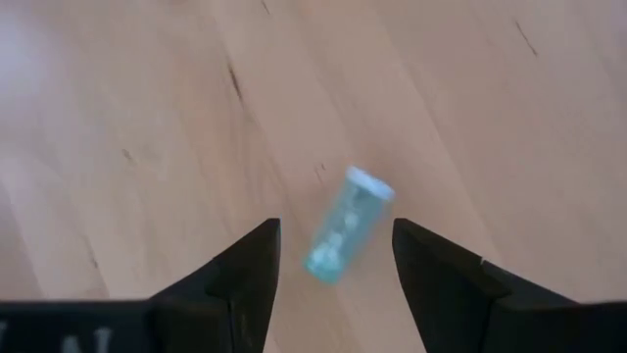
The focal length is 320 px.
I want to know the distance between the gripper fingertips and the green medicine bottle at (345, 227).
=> ~8.3cm
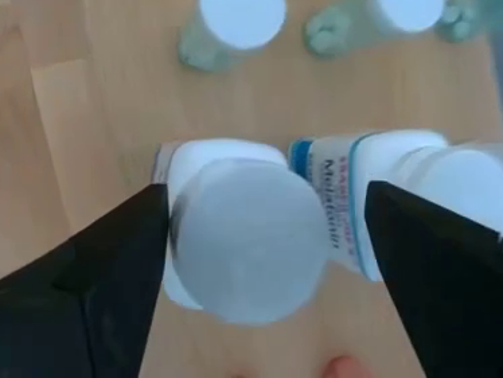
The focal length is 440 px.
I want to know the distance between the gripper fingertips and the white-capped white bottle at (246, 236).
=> ~1.9cm
